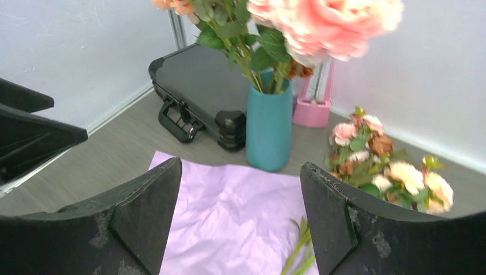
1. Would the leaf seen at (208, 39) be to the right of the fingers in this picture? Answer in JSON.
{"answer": false}
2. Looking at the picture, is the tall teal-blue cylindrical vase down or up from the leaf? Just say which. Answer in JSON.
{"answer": "down"}
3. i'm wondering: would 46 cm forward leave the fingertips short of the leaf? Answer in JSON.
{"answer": false}
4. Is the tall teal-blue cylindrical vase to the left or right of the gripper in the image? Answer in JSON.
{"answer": "right"}
